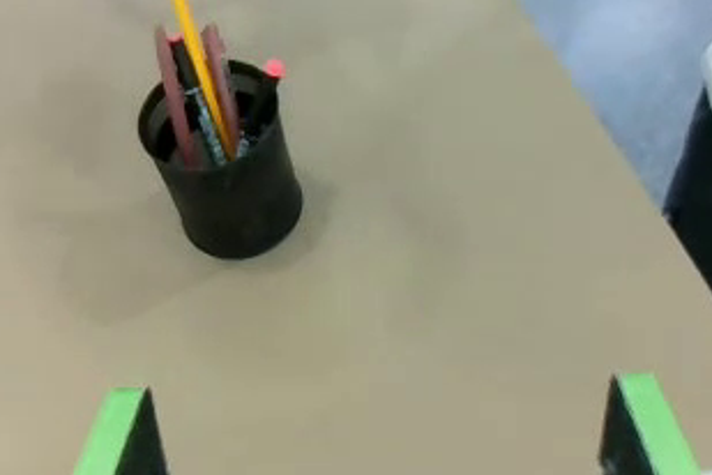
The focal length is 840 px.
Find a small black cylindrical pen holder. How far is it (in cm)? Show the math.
Position in the image: (238, 206)
Opposite edges: (165, 184), (283, 144)
Size in the image = sqrt((283 - 165)^2 + (184 - 144)^2) = 125 px
Physical size: about 7.1 cm
Distance from the camera = focal length * physical size / size in the image = 840 * 7.1 / 125 = 47.7 cm
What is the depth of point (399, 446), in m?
0.449
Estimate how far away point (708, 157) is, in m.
0.742
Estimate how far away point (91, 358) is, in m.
0.492
